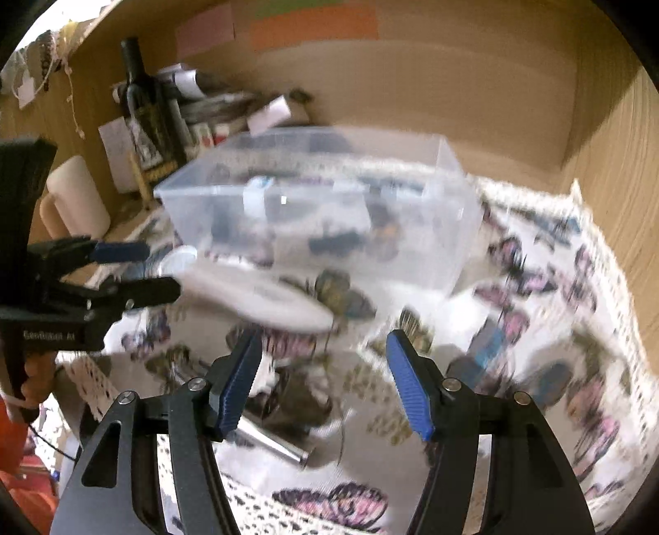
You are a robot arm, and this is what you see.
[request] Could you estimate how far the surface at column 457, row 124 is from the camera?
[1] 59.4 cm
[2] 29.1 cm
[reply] [2] 29.1 cm
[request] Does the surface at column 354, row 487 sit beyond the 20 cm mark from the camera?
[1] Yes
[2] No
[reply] [2] No
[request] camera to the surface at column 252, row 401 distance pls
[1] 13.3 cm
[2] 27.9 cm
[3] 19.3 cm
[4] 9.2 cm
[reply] [1] 13.3 cm
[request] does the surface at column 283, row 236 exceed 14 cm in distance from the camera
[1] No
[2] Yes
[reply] [2] Yes
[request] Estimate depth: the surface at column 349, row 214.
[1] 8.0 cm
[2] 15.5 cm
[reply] [2] 15.5 cm
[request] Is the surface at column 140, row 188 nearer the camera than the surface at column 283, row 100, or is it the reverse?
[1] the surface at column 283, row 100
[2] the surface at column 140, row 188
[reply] [1] the surface at column 283, row 100
